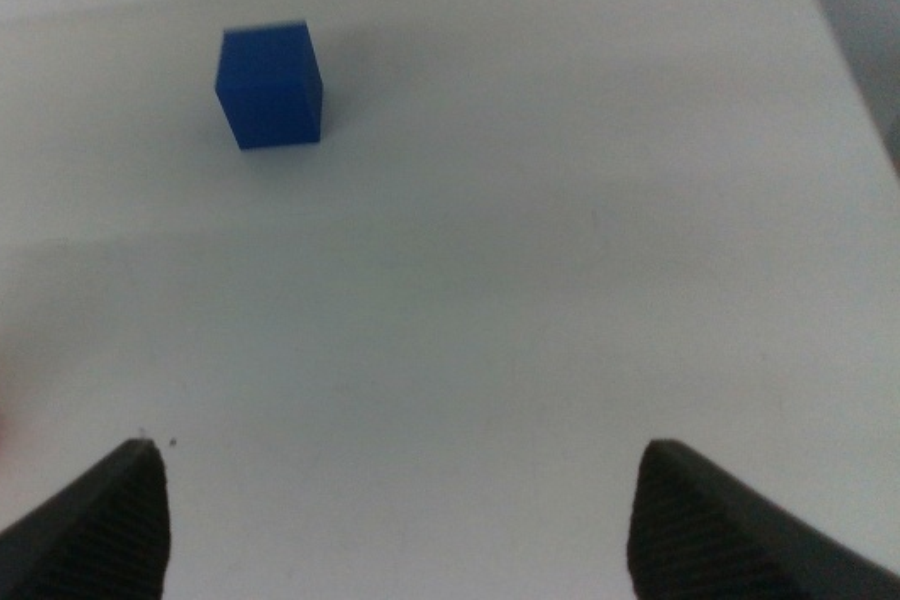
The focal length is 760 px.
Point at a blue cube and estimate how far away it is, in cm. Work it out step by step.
Location: (268, 85)
Endpoints: (263, 27), (274, 145)
Apparent size = √((274 - 263)² + (145 - 27)²) = 119 px
True size ≈ 6.8 cm
Depth = focal length · true size / apparent size = 760 · 6.8 / 119 = 43.4 cm
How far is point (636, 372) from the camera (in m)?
0.357
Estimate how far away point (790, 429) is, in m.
0.332
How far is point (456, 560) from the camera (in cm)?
32.6
